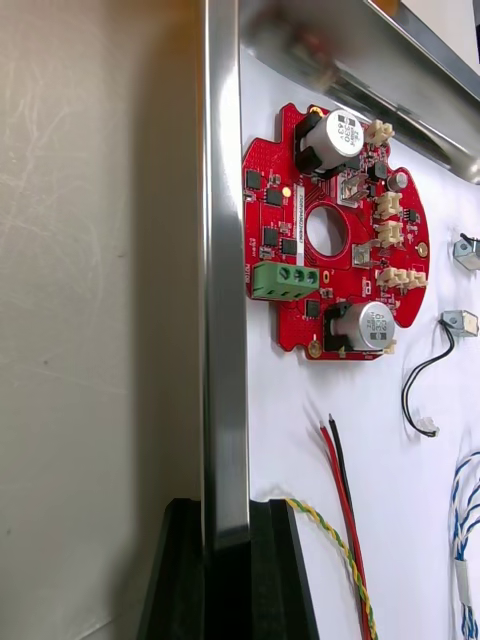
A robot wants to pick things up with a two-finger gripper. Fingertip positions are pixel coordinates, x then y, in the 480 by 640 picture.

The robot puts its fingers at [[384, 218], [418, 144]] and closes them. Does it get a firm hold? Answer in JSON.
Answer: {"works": false, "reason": "misses"}

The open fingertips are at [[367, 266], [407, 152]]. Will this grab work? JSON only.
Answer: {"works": false, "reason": "misses"}

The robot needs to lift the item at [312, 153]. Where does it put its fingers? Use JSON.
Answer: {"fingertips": [[295, 105], [354, 188]]}

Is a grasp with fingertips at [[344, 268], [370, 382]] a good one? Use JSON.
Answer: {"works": true}

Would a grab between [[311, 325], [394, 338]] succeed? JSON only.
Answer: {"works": true}

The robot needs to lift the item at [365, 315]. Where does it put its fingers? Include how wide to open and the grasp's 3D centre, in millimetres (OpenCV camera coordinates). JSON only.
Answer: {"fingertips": [[354, 272], [355, 380]], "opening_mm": 39, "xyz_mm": [45, 2, 144]}

